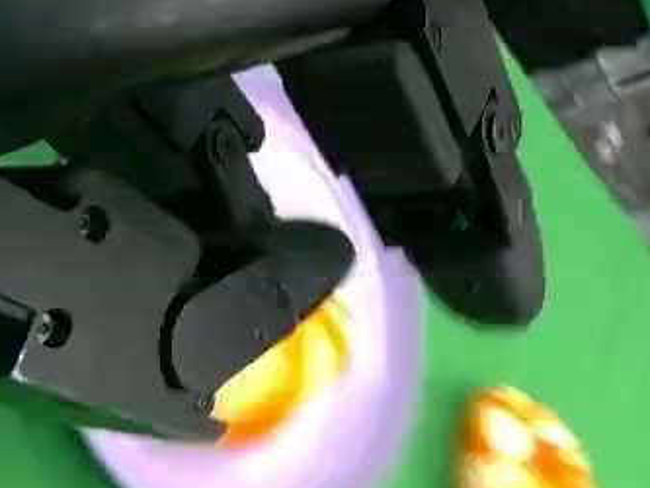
Give a pixel on the plate, and its distance along the optical axis in cm. Answer: (362, 389), 37cm
I need to know: is the spot at pixel (557, 291) nearer the camera than the spot at pixel (613, 18) is? Answer: Yes
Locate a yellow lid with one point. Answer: The camera can't see the yellow lid from here.
Tell me the distance from the camera to the spot at pixel (358, 379). A rough figure will do. Answer in a sentence. Answer: Its depth is about 37cm.
